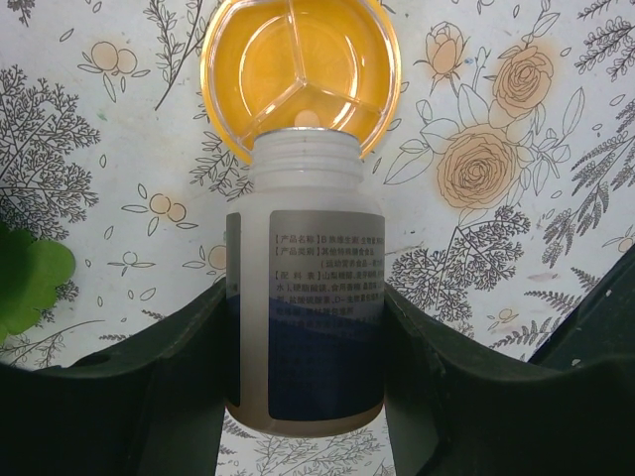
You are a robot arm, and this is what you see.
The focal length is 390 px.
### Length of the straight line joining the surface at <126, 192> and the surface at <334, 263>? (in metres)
Roughly 0.112 metres.

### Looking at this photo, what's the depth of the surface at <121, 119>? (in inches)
Roughly 6.1 inches from the viewpoint.

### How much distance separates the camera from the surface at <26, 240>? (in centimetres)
About 17.1 centimetres.

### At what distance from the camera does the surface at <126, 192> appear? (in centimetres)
Estimated at 16.9 centimetres.

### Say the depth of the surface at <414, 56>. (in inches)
Roughly 6.2 inches from the viewpoint.

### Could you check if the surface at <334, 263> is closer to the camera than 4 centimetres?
No

